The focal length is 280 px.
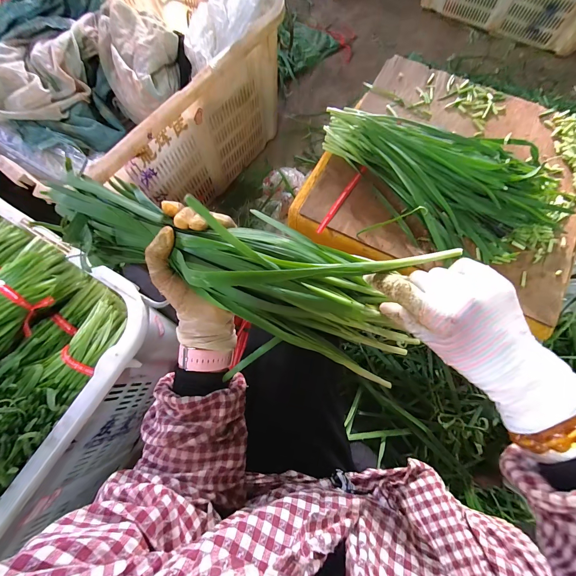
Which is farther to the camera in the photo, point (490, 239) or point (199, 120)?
point (199, 120)

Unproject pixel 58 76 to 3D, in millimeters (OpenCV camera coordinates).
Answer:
(-456, -420, 553)

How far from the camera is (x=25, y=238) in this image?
440 mm

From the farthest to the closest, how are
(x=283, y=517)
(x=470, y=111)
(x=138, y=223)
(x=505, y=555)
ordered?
1. (x=470, y=111)
2. (x=505, y=555)
3. (x=138, y=223)
4. (x=283, y=517)

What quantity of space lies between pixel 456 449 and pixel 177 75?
96.3cm

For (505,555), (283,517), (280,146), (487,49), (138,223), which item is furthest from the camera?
(487,49)

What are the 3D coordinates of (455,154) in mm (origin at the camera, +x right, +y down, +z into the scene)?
(305, -243, 505)

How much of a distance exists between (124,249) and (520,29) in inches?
58.53

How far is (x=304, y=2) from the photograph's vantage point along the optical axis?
1.118 metres

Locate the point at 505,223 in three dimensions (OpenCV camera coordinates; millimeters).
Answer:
(381, -114, 487)

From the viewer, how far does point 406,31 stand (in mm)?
1043

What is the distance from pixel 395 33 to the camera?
3.401ft

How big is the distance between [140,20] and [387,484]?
3.125 feet

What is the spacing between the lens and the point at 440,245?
48.9cm

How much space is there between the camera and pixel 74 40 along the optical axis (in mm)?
561

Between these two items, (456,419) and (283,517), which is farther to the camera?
(456,419)

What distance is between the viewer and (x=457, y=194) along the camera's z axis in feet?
1.623

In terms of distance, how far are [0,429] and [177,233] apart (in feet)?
1.135

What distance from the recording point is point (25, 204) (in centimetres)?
54.4

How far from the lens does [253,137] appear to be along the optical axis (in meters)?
0.812

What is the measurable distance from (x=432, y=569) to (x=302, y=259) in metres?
0.277

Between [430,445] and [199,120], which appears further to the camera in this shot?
[199,120]

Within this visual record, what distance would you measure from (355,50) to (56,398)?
1345mm
